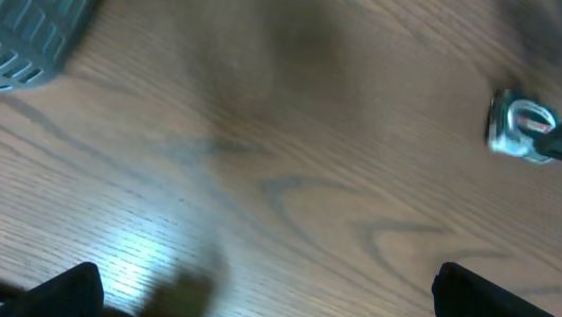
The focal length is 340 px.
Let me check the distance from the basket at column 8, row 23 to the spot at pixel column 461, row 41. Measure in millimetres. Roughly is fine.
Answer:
432
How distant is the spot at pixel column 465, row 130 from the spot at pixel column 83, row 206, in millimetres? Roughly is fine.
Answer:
410
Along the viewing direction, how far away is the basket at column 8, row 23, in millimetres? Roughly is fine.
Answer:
189
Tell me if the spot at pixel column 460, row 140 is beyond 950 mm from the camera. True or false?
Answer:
False.
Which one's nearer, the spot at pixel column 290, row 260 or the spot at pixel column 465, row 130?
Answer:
spot at pixel column 290, row 260
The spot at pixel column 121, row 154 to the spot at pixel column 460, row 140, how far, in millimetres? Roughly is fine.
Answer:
366
